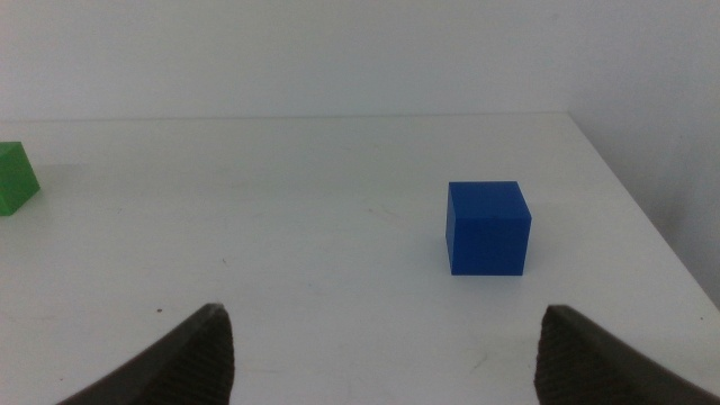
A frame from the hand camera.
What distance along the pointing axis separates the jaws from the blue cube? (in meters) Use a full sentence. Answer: In the pointing direction, the distance still to close between the jaws and the blue cube is 0.222 meters.
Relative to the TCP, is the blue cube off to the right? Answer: Yes
